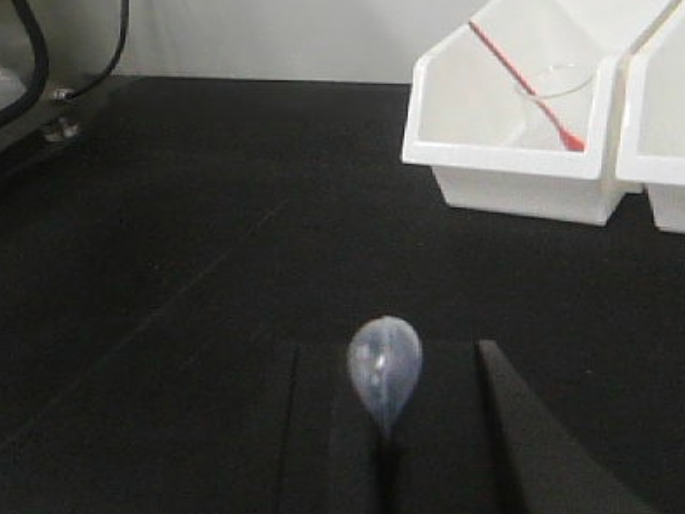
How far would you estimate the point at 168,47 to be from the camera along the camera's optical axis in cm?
108.5

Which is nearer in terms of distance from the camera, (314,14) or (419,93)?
(419,93)

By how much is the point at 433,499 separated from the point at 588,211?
519mm

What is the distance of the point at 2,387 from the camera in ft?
2.066

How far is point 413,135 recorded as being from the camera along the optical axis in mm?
620

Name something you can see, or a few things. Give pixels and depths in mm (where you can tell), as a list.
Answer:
- bulb [386, 370]: 108 mm
- red-tipped pipette [574, 142]

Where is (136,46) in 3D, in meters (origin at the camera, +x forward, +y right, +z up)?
(1.119, -0.268, 0.276)

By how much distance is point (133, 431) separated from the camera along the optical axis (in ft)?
1.809

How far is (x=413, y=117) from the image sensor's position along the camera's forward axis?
623 mm

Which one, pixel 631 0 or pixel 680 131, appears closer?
pixel 680 131

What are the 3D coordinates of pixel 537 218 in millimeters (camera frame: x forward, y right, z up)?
(615, 141, 27)

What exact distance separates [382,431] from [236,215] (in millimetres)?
661

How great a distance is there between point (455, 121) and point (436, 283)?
0.442ft

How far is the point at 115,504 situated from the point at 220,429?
69mm

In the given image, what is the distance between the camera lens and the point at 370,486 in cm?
9.1

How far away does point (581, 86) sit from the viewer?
0.597 metres

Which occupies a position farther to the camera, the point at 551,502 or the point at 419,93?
the point at 419,93

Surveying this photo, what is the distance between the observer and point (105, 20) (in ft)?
3.681
